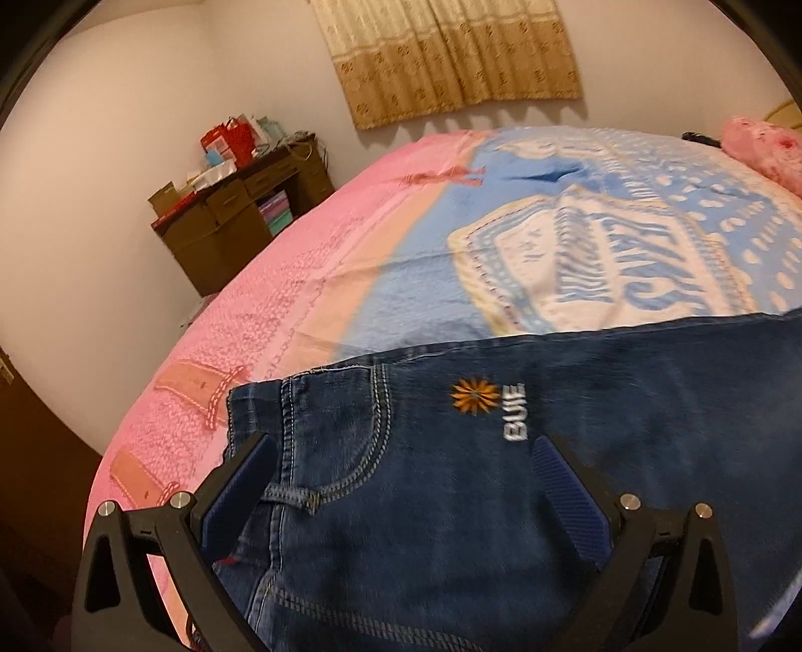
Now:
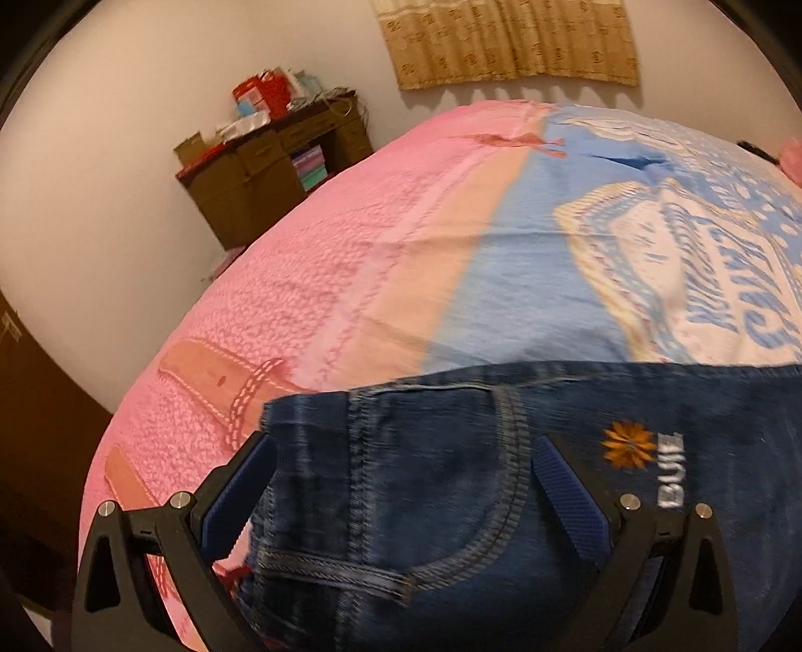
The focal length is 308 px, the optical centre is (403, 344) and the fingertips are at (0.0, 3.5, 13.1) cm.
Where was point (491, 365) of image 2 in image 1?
[375, 353]
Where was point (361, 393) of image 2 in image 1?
[289, 377]
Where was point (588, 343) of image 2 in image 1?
[453, 330]
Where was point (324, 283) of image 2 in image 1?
[271, 312]
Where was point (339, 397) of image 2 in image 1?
[276, 381]
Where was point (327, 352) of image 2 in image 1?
[272, 358]
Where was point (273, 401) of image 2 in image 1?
[236, 388]
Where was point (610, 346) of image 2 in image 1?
[472, 330]
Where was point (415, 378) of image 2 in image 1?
[324, 366]
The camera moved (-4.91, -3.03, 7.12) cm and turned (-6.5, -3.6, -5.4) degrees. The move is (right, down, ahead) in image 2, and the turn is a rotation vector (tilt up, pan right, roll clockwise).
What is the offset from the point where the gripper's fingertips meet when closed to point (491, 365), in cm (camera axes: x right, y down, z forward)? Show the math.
Match in image 1: (375, 353)
Lens distortion: small
Corrected for the turn = (375, 353) rotated by (6.5, 3.6, 5.4) degrees = (395, 316)
Shift in x = 395 - 491 = -96 px
Pixels from centre = 395 - 403 = -8 px
Depth = (focal length * move right - pixels from centre * move ahead) / shift = (308 * (-4.91) - (-8) * 7.12) / (-96) = (-1512.28 - (-56.96)) / (-96) = -1455.32 / (-96) = 15.2 cm
Right of the camera ~ 4.5 cm
Down from the camera ~ 1.1 cm
Offset = (right, down, depth) - fingertips = (4.5, 1.1, 15.2) - (0.0, 3.5, 13.1) = (4.5, -2.4, 2.1) cm
Between the fingers? no
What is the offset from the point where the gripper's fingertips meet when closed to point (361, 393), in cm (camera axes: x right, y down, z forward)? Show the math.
Match in image 1: (289, 377)
Lens distortion: small
Corrected for the turn = (289, 377) rotated by (6.5, 3.6, 5.4) degrees = (310, 332)
Shift in y = 332 - 393 = -61 px
Pixels from centre = 332 - 344 = -12 px
Depth = (focal length * move down - pixels from centre * move ahead) / shift = (308 * (-3.03) - (-12) * 7.12) / (-61) = (-933.24 - (-85.44)) / (-61) = -847.8 / (-61) = 13.9 cm
Right of the camera = (x - centre x) * depth / focal length = (361 - 403) * 13.9 / 308 = -1.9 cm
Down from the camera = (y - centre y) * depth / focal length = (393 - 344) * 13.9 / 308 = 2.2 cm
Offset = (right, down, depth) - fingertips = (-1.9, 2.2, 13.9) - (0.0, 3.5, 13.1) = (-1.9, -1.3, 0.8) cm
Between the fingers? maybe
